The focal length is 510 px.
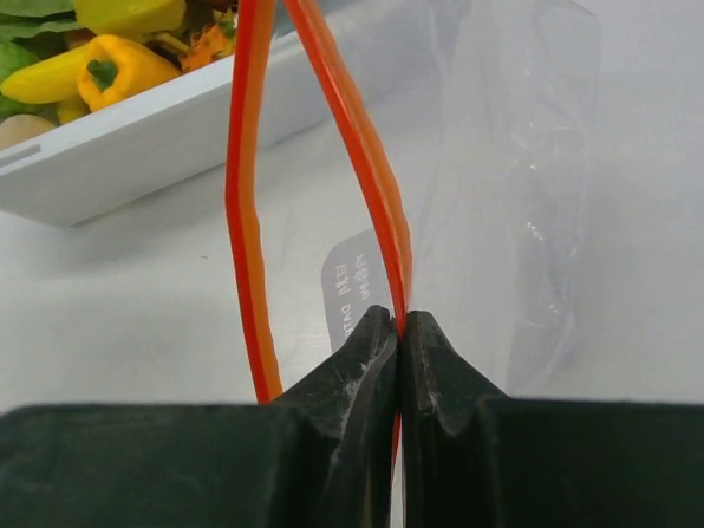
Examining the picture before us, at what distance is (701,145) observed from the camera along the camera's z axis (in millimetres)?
432

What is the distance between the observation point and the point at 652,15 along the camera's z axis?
476mm

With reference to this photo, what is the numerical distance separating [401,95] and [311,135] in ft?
0.318

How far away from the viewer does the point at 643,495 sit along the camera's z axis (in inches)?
1.12

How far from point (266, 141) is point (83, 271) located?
0.711 ft

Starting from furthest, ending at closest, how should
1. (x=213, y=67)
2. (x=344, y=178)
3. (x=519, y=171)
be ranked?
(x=344, y=178), (x=519, y=171), (x=213, y=67)

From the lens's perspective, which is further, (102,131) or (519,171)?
(519,171)

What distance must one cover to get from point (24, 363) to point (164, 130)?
0.265m

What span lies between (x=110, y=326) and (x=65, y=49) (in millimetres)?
272

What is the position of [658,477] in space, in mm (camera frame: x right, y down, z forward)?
(19, 13, 29)

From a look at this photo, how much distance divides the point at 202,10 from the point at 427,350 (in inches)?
17.74

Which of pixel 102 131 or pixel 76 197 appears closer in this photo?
pixel 102 131

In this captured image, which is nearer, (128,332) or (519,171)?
(519,171)

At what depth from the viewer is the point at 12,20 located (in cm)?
49.9

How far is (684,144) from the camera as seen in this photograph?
43.6 cm

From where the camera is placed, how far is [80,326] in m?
0.504

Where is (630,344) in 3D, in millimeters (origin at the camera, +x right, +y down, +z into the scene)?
(231, 67, 400)

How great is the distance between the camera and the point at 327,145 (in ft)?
1.653

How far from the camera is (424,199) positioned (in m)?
0.458

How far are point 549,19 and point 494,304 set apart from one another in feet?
0.992

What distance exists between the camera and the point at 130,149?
0.428 metres

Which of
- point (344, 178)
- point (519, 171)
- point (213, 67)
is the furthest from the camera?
point (344, 178)

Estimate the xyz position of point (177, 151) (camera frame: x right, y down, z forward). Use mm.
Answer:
(-149, -97, 457)
